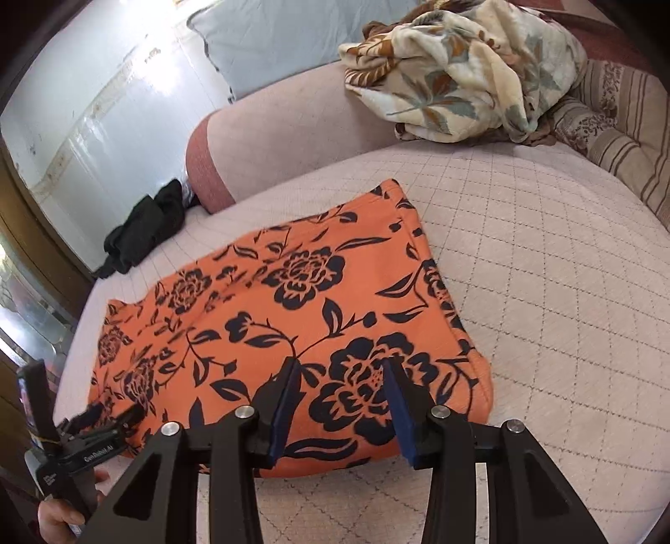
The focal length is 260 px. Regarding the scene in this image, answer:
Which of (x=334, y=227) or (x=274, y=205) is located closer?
(x=334, y=227)

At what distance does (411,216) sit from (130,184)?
1.001 meters

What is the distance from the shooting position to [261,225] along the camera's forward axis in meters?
0.367

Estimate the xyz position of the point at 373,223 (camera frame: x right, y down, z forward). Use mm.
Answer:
(33, -67, 234)

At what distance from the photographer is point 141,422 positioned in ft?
0.536

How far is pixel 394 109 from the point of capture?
342mm

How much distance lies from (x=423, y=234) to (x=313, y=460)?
0.602 ft

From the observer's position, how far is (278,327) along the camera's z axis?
186mm

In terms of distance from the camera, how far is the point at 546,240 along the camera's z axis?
186mm

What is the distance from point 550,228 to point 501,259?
81mm

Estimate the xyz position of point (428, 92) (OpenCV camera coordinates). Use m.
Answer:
(0.148, -0.333, 0.312)

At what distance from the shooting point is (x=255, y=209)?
1.368 ft

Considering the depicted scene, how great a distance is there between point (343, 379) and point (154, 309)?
0.959 feet

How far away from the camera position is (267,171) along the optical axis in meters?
0.474

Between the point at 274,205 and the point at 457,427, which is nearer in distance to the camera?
the point at 457,427

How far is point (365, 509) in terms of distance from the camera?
4.48 inches

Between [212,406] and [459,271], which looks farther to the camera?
[459,271]
